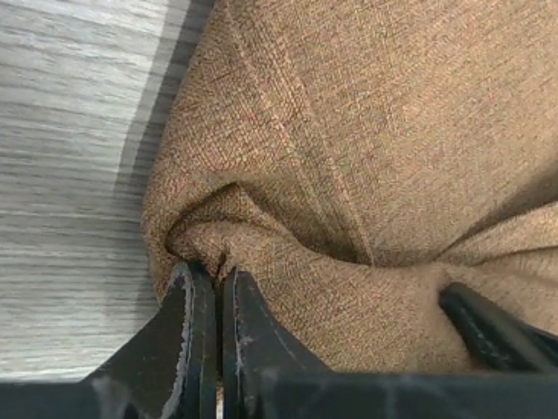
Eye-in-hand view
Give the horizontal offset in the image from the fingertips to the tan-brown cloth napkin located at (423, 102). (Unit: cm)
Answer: Right 6.4 centimeters.
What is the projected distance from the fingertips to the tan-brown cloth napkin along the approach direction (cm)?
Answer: About 6.3 centimeters.
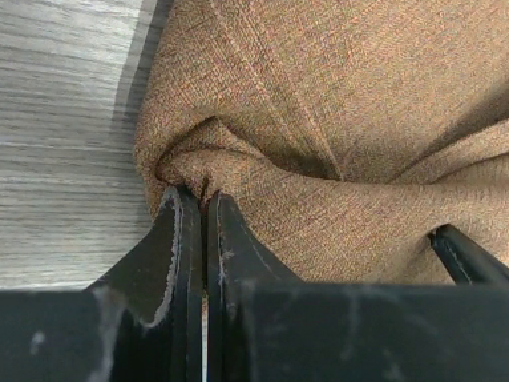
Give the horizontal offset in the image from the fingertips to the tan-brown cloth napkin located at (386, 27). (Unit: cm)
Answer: Right 6.5 centimeters.
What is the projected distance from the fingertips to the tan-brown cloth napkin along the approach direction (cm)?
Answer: About 6.5 centimeters.
